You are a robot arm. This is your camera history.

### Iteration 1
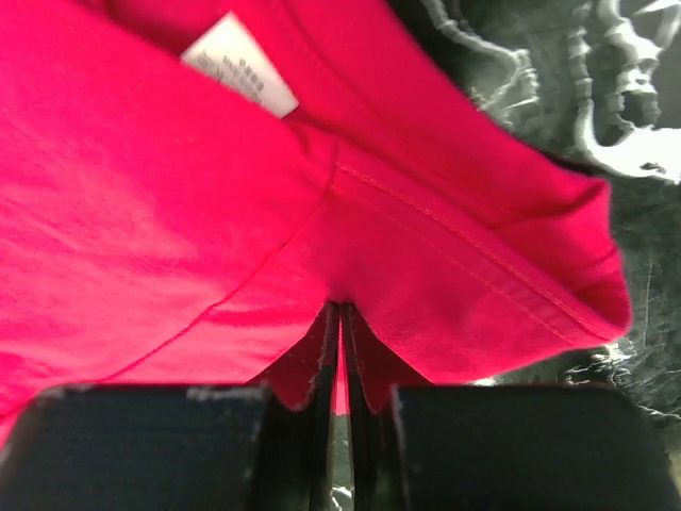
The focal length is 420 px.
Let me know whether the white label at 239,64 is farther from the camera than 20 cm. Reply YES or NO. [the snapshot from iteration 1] NO.
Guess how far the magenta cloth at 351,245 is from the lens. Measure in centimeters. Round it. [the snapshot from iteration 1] 12

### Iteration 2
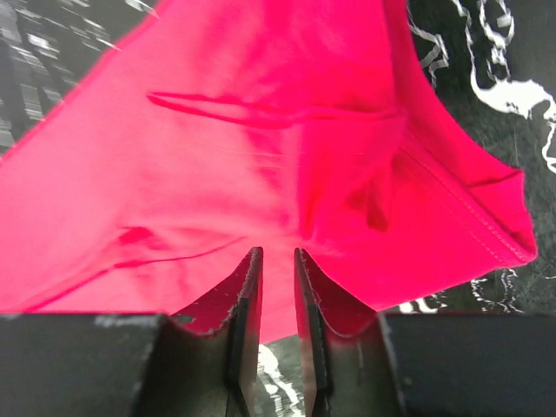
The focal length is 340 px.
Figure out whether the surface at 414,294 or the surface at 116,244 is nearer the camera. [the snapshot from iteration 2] surface at 414,294
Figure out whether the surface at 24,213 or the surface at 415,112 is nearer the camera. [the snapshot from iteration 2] surface at 415,112
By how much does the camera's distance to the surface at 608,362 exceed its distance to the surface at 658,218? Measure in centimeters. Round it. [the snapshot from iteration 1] 4
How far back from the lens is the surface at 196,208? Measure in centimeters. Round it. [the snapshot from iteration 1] 12
